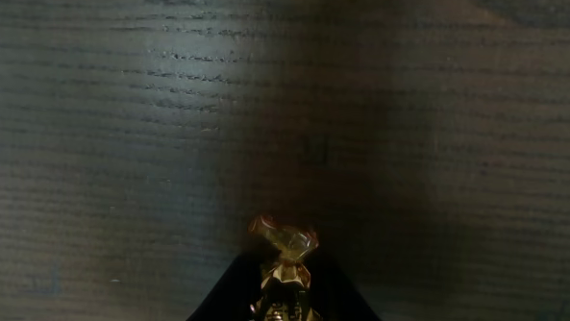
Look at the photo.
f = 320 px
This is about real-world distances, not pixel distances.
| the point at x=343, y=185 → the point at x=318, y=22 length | 43 millimeters |
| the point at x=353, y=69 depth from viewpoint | 79 millimeters |
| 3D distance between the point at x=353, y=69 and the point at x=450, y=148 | 34 millimeters |
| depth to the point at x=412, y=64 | 78 millimeters |
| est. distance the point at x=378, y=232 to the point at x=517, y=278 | 45 millimeters |
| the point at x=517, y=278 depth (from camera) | 93 millimeters |
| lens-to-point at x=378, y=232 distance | 91 millimeters |
